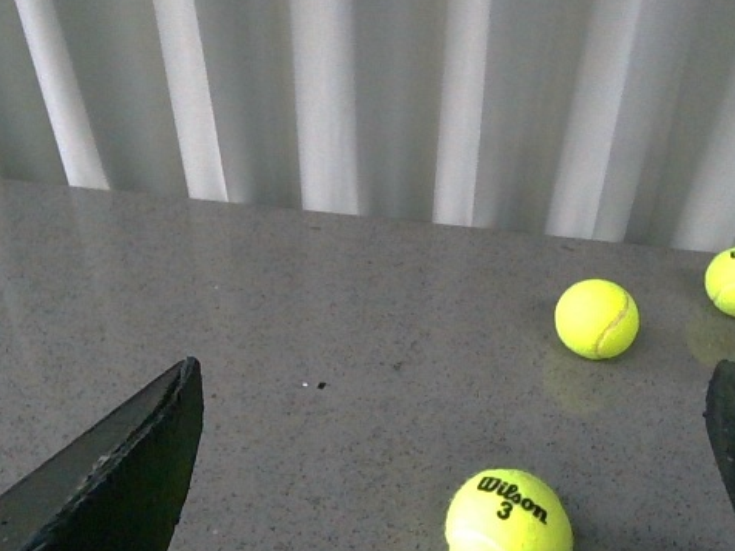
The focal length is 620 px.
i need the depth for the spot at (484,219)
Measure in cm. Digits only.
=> 70
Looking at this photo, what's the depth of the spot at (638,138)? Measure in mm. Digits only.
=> 611
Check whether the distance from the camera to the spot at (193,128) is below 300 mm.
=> no
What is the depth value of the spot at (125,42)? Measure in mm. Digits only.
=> 679
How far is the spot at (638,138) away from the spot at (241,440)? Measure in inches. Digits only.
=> 19
